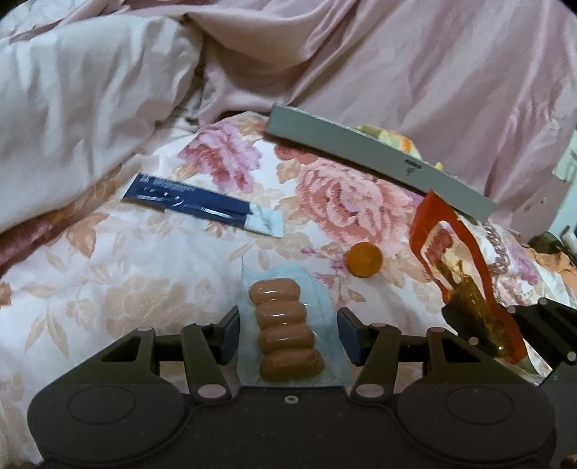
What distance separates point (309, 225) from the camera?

Approximately 0.299 m.

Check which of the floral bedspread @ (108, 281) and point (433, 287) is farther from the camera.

Point (433, 287).

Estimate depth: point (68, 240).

Approximately 0.162 m.

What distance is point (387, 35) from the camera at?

Approximately 0.454 m.

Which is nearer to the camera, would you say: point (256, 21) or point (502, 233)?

Point (256, 21).

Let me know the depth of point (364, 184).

Approximately 0.313 m.

